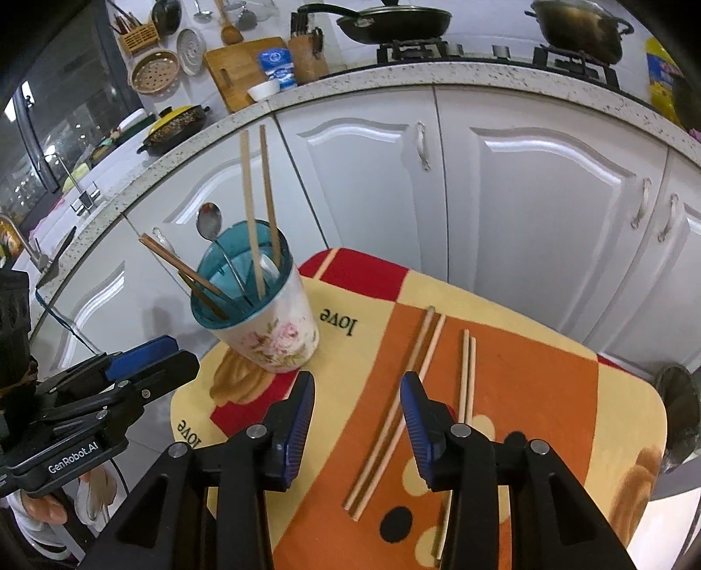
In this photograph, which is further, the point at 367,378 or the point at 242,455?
the point at 367,378

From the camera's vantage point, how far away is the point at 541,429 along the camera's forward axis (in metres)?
0.19

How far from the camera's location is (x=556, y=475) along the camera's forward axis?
1.98 inches

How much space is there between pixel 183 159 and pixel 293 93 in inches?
11.53

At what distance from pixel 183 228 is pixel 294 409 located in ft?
2.01

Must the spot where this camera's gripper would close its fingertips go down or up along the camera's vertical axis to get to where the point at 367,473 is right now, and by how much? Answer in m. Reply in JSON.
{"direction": "down", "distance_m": 0.112}

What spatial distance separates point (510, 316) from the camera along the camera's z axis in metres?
0.28

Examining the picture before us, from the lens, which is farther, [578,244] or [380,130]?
[380,130]

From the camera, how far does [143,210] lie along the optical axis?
419 mm

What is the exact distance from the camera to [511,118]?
30.4 centimetres

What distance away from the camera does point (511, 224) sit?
1.557ft

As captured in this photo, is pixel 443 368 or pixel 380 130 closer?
pixel 443 368

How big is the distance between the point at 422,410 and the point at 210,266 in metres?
0.28

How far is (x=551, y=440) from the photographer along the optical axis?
18.3cm

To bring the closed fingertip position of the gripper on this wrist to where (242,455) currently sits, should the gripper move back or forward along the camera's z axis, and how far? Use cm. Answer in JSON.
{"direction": "back", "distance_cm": 6.4}

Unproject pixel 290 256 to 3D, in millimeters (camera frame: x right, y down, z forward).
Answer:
(-59, -51, 246)

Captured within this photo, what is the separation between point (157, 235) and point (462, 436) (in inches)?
25.33

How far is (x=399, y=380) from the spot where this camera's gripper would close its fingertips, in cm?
15.3

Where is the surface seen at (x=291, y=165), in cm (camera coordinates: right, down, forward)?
(-18.4, -43.0, 70.3)

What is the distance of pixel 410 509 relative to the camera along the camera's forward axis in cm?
18.6

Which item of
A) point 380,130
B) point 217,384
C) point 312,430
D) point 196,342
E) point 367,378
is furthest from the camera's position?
point 196,342

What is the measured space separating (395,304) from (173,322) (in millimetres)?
564

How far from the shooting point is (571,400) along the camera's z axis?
19.7 cm

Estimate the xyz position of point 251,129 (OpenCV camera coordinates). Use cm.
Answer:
(-26.2, -47.1, 54.6)

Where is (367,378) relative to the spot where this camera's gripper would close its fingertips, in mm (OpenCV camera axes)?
(14, 34, 152)

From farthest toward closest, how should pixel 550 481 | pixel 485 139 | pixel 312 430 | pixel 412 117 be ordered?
pixel 412 117
pixel 485 139
pixel 312 430
pixel 550 481

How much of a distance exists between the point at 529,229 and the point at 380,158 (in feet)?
1.19
